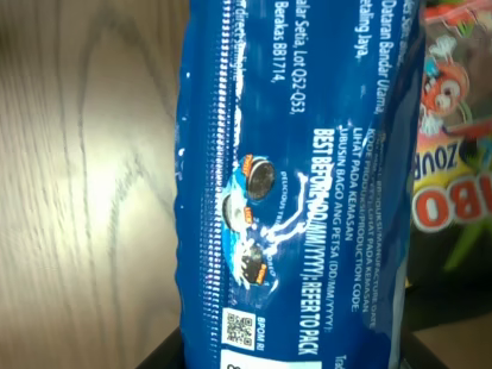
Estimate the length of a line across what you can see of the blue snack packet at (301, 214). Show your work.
True span ≈ 4.0 cm
Endpoints: (176, 214), (409, 214)
Span in the image = 409 - 176 = 233 px
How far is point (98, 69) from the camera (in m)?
0.277
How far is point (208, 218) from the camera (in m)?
0.062
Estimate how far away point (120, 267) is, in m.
0.280
